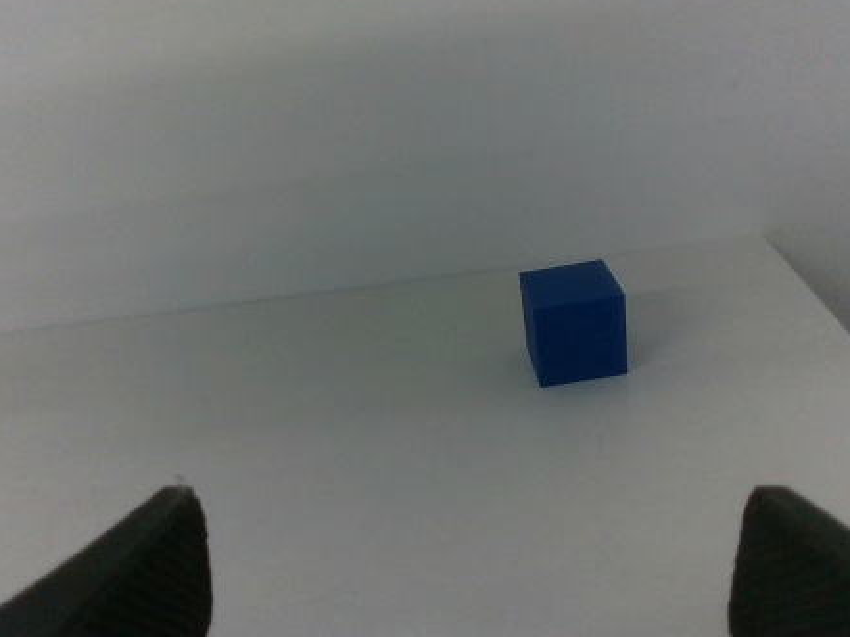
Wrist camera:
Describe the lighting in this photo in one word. Dim
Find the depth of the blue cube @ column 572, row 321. about 18.5 inches
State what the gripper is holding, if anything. Nothing; it is empty
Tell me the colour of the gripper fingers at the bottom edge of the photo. The gripper fingers are black.
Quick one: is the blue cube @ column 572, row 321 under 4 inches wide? yes
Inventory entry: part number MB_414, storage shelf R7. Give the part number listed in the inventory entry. MB_414
